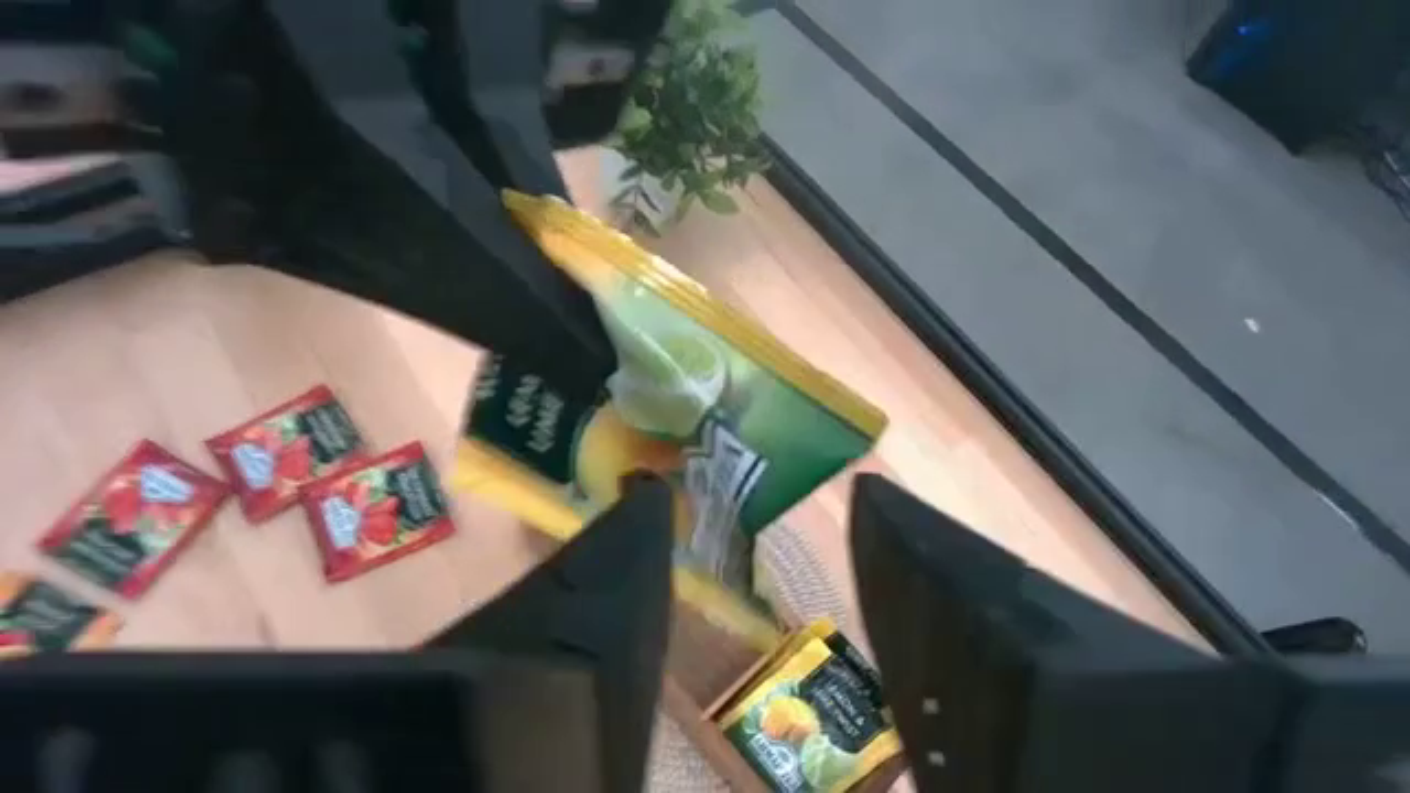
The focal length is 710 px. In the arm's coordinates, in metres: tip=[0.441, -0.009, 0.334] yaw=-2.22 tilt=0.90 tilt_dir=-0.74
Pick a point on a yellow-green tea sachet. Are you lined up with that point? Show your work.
Yellow-green tea sachet: at (706, 408)
Where the gripper would land if it went straight down: (768, 513)
Offset right in the image ≈ -0.010 m
Offset up in the image ≈ 0.016 m
Image right, in the arm's axes = (cos(yaw), sin(yaw)) = (cos(-2.22), sin(-2.22)) = (-0.605, -0.797)
Image up, in the arm's axes = (-sin(yaw), cos(yaw)) = (0.797, -0.605)
Move = offset right × image right + offset up × image up = -0.010 × (-0.605, -0.797) + 0.016 × (0.797, -0.605) = (0.019, -0.002) m
New position = tip + move = (0.441, -0.009) + (0.019, -0.002) = (0.460, -0.011) m
Length of the move = √(0.019² + (-0.002)²) = 0.019 m
Lined up (within 0.02 m)? 0.019 < 0.02, so yes
